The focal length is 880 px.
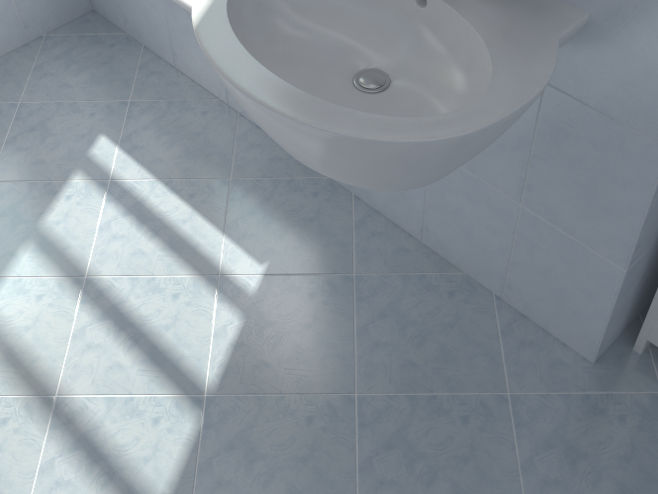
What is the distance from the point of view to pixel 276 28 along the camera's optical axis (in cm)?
160

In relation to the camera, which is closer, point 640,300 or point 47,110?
point 640,300

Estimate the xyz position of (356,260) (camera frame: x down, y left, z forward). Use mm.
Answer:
(34, -69, 2192)

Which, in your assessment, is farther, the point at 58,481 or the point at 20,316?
the point at 20,316

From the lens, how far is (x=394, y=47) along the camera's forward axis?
5.15 ft

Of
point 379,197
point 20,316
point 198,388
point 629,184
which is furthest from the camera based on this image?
point 379,197

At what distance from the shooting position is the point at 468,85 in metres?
1.45

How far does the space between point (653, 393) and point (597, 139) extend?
66cm

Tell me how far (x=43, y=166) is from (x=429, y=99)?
1355 millimetres

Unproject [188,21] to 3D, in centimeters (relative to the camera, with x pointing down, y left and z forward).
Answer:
(-64, 40, 246)

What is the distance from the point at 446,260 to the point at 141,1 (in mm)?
1236

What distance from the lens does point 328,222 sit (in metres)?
2.27

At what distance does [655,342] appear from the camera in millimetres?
1935

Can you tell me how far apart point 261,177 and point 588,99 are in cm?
106

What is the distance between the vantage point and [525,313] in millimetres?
2063

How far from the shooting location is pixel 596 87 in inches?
59.5

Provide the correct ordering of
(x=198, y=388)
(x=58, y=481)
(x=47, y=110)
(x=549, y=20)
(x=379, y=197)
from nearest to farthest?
(x=549, y=20) < (x=58, y=481) < (x=198, y=388) < (x=379, y=197) < (x=47, y=110)

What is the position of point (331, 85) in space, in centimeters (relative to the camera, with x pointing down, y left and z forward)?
(-28, -1, 154)

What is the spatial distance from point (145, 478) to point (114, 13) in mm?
1597

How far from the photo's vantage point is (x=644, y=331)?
1.94m

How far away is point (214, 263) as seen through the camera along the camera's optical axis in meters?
2.20

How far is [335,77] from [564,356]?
88 cm

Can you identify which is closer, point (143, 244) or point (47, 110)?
point (143, 244)
